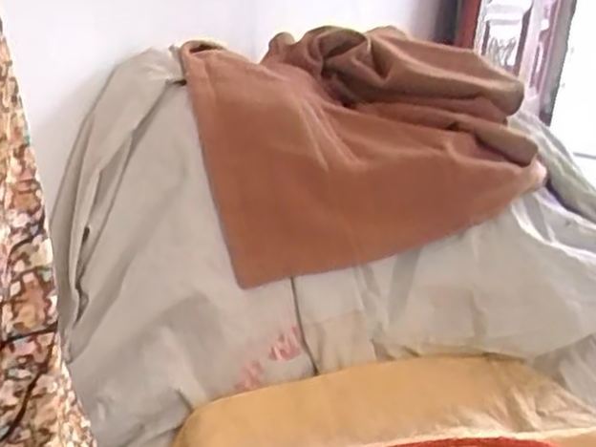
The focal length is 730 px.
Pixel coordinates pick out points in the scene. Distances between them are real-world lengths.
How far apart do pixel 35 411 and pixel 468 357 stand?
0.783 metres

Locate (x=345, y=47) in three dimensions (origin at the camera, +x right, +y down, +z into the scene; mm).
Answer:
(76, -284, 1179)

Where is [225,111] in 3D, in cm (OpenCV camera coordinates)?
(-9.4, -14.6, 95.0)

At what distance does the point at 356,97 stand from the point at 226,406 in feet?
1.729

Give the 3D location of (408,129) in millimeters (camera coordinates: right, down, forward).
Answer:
(153, -131, 1017)

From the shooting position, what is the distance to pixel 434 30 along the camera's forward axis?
7.918ft

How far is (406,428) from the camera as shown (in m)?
0.834

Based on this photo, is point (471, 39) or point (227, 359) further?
point (471, 39)

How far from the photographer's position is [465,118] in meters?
1.058

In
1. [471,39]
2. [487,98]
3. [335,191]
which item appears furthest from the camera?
[471,39]

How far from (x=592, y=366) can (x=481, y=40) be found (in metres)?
1.739

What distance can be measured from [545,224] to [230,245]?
18.67 inches

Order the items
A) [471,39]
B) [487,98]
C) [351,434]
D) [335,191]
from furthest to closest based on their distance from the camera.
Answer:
1. [471,39]
2. [487,98]
3. [335,191]
4. [351,434]

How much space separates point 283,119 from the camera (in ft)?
3.136

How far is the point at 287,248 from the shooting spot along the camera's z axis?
91.3 centimetres

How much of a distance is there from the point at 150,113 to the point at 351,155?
10.46 inches

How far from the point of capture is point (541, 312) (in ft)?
3.232

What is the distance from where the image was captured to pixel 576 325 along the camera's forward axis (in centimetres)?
100.6

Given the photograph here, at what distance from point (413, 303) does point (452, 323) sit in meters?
0.060

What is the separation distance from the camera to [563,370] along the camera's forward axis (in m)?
1.051

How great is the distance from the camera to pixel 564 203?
3.655 feet

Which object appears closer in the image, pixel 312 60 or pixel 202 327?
pixel 202 327

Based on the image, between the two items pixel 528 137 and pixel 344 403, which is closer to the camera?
pixel 344 403
